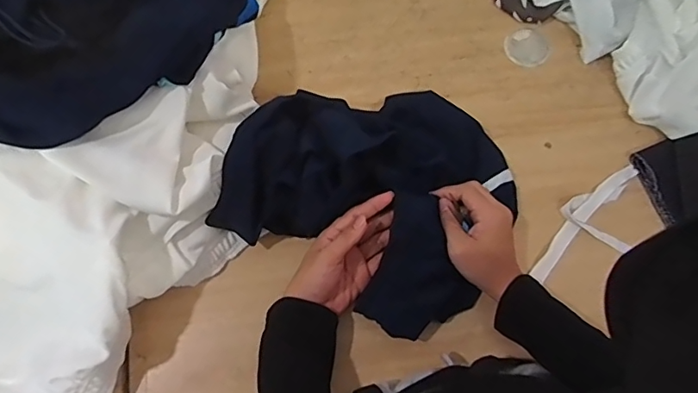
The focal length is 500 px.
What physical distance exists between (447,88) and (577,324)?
0.366m

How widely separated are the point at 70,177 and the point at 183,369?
272 millimetres

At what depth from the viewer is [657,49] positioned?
2.299 ft

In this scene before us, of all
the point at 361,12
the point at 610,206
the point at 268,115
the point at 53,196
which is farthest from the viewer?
the point at 361,12

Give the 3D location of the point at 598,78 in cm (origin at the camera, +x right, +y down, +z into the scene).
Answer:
(37.5, -17.7, 75.2)

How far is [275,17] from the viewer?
2.525 feet

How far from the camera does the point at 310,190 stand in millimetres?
607

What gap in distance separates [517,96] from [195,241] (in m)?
0.499

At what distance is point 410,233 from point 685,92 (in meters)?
0.431

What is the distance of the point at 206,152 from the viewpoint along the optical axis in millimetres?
603

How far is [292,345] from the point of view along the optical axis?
58.0 cm

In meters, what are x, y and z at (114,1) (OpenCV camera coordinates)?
(-0.249, -0.207, 0.530)

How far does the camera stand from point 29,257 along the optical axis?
0.532 m

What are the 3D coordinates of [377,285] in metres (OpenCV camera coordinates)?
(0.034, 0.109, 0.611)

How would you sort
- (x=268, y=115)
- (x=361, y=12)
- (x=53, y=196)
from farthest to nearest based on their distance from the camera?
(x=361, y=12) → (x=268, y=115) → (x=53, y=196)

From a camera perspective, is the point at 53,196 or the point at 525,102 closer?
the point at 53,196

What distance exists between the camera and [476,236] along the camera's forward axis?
0.601 meters

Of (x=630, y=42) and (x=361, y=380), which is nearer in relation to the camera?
(x=361, y=380)

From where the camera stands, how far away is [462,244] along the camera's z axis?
0.600 metres

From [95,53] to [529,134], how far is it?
56.7 centimetres

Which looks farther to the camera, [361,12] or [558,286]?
[361,12]

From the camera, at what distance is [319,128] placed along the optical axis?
627 millimetres

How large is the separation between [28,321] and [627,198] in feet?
2.545
